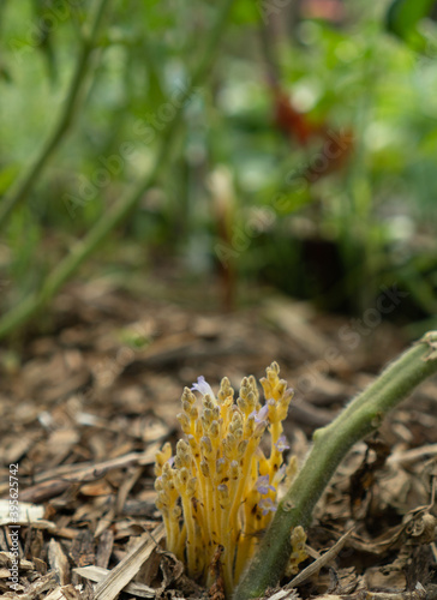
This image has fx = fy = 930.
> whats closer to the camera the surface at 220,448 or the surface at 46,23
The surface at 220,448.
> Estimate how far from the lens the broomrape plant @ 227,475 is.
Around 416 mm.
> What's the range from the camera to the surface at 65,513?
Around 478 mm.
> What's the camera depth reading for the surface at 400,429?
Around 556 mm.
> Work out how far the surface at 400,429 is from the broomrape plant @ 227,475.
Around 175 mm.
